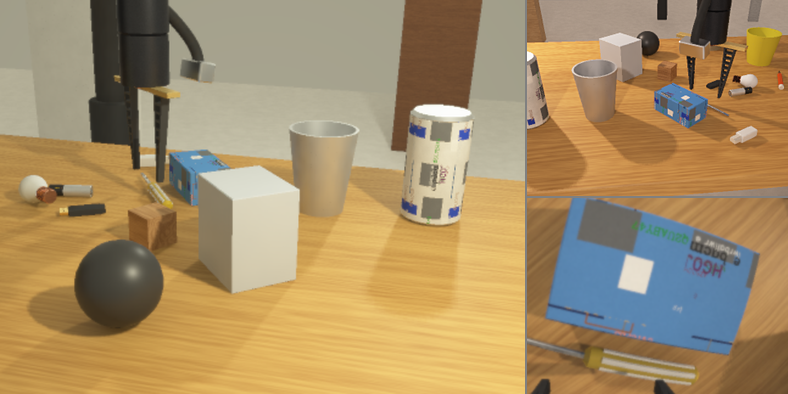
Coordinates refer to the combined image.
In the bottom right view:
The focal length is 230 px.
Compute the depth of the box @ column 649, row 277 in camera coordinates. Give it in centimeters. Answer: 9.1 cm
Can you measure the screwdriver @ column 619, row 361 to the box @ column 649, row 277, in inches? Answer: 2.3 in
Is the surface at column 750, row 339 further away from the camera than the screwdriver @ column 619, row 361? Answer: yes
